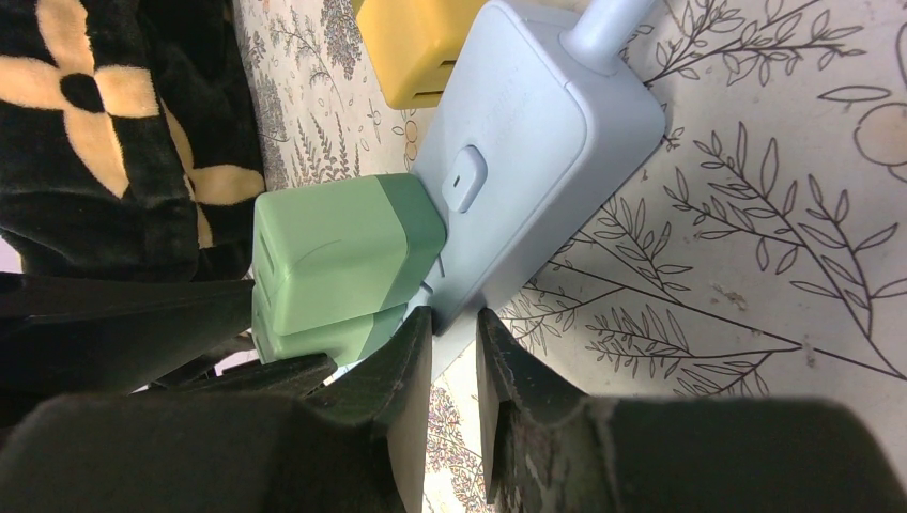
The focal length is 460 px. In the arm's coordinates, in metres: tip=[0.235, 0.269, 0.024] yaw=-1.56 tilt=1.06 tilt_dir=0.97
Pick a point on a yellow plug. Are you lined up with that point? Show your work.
Yellow plug: pixel (414, 31)
Going straight down, the gripper lands at: (455, 318)
Gap right in the image ≈ -0.010 m
Gap up in the image ≈ 0.085 m
Image right, in the arm's axes = (cos(yaw), sin(yaw)) = (cos(-1.56), sin(-1.56)) = (0.011, -1.000)
Image up, in the arm's axes = (-sin(yaw), cos(yaw)) = (1.000, 0.011)
Move = gap right × image right + gap up × image up = -0.010 × (0.011, -1.000) + 0.085 × (1.000, 0.011) = (0.085, 0.011) m
New position = tip + move = (0.235, 0.269) + (0.085, 0.011) = (0.320, 0.280) m
Length of the move = √(0.085² + 0.011²) = 0.086 m
Lined up (within 0.02 m)? 0.086 ≥ 0.02, so no
